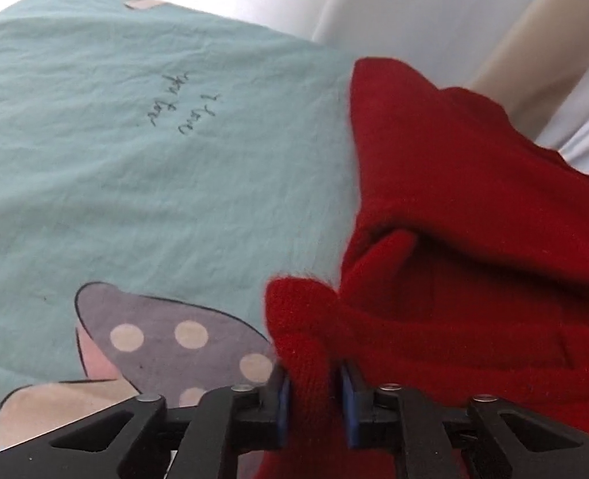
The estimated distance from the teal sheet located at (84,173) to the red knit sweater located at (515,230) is 27.5 centimetres.
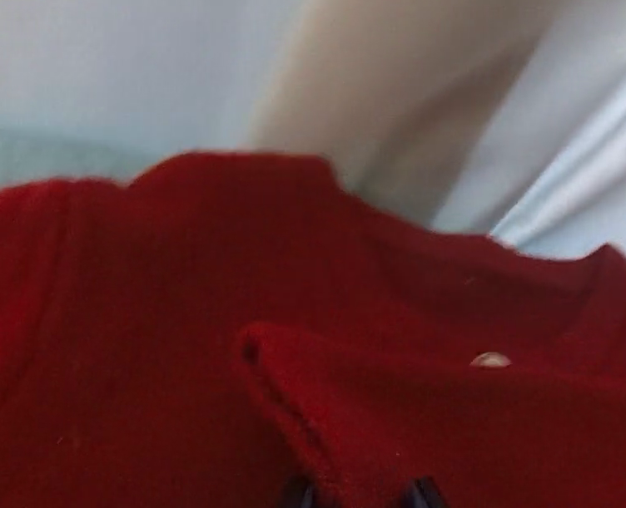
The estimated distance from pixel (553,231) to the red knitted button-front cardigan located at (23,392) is 28.1 centimetres.
